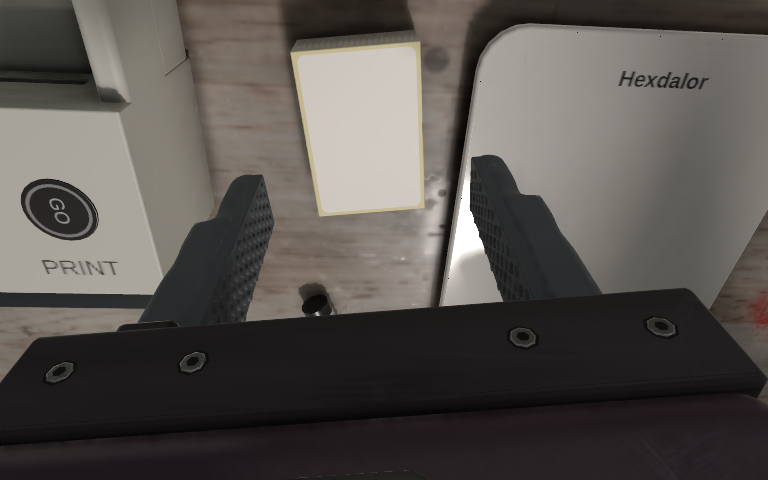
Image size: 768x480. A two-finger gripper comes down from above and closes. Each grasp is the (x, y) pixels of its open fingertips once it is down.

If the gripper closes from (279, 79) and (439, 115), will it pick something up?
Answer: Yes

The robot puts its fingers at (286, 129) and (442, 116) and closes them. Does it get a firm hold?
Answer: Yes

